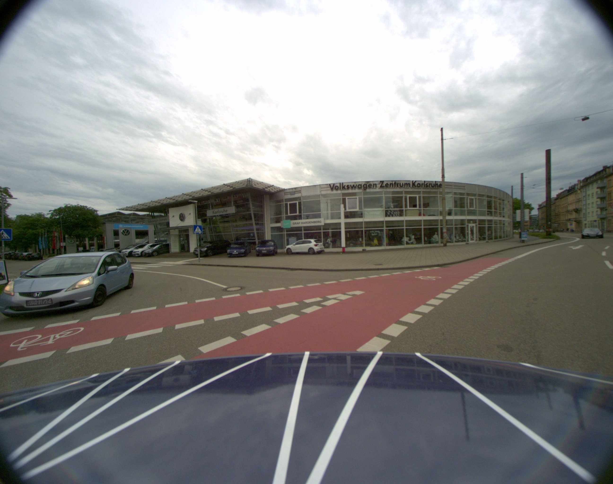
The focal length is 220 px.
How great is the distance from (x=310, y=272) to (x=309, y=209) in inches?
703

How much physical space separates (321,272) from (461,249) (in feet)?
48.2

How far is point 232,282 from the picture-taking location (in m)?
9.51

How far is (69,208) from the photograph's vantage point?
140 ft

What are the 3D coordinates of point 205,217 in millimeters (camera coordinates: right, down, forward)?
(-13425, -3564, 28284)

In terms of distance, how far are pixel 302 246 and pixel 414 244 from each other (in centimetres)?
1317

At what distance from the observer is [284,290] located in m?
7.51

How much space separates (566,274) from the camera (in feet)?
25.9

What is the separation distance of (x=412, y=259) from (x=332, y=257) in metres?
5.80

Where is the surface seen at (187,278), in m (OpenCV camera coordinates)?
(-6.22, 1.74, 11.11)

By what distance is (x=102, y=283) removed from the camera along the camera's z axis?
6.25 m

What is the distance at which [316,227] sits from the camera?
975 inches

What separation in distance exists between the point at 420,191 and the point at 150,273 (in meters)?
25.3

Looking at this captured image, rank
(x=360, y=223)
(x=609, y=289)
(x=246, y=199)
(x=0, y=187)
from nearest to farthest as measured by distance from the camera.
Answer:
1. (x=609, y=289)
2. (x=360, y=223)
3. (x=246, y=199)
4. (x=0, y=187)

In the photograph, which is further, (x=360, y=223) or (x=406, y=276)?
(x=360, y=223)

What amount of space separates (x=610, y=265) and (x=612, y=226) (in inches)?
3030

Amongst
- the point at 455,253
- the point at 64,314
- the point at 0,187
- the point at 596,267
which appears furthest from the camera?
the point at 0,187

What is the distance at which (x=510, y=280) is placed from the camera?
7.50 metres

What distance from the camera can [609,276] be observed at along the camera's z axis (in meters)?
7.25

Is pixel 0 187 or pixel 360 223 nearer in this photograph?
pixel 360 223

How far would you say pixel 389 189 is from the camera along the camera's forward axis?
74.0ft

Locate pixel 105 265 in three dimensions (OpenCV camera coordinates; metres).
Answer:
(-6.43, 0.68, 6.84)

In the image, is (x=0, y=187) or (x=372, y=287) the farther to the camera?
(x=0, y=187)
